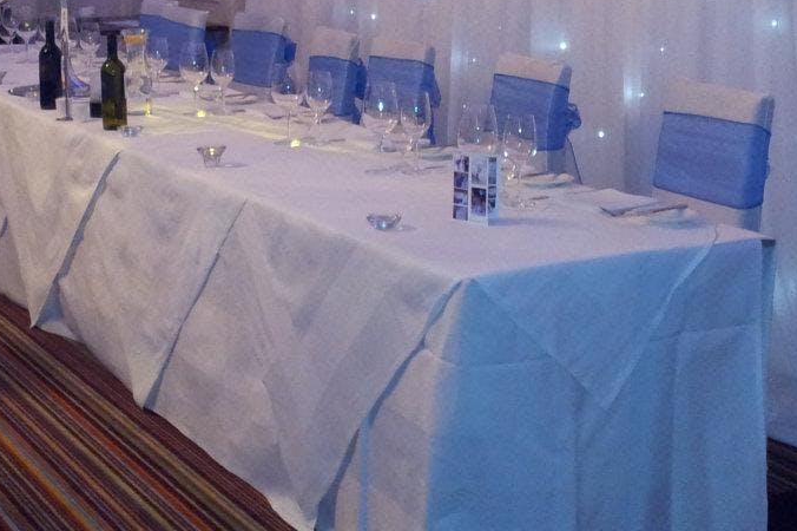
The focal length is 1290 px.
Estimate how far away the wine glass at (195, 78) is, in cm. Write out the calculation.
Edge pixels: (196, 41), (196, 115)
Actual span ≈ 24.6 cm
Apparent span = 115 − 41 = 74 px
Distance = focal length × actual span ÷ apparent span = 1290 × 24.6 ÷ 74 = 428.8 cm
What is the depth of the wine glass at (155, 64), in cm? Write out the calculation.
Edge pixels: (154, 34), (154, 95)
Actual span ≈ 21.7 cm
Apparent span = 95 − 34 = 61 px
Distance = focal length × actual span ÷ apparent span = 1290 × 21.7 ÷ 61 = 458.9 cm
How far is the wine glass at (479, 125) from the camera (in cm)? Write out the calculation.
Edge pixels: (477, 103), (477, 152)
Actual span ≈ 11.6 cm
Apparent span = 152 − 103 = 49 px
Distance = focal length × actual span ÷ apparent span = 1290 × 11.6 ÷ 49 = 305.4 cm
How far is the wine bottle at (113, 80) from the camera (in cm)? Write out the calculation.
Edge pixels: (111, 30), (114, 130)
Actual span ≈ 31.2 cm
Apparent span = √((114 − 111)² + (130 − 30)²) = 100 px
Distance = focal length × actual span ÷ apparent span = 1290 × 31.2 ÷ 100 = 402.5 cm
